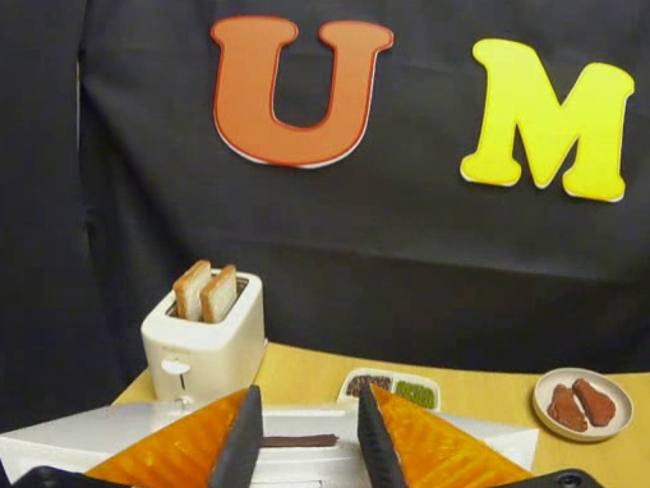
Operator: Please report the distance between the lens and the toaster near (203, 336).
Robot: 437mm
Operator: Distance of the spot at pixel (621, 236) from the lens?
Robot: 632mm
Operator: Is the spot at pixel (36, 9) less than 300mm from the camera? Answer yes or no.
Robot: No
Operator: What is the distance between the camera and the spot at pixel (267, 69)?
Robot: 611mm
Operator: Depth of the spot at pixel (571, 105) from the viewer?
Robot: 582mm
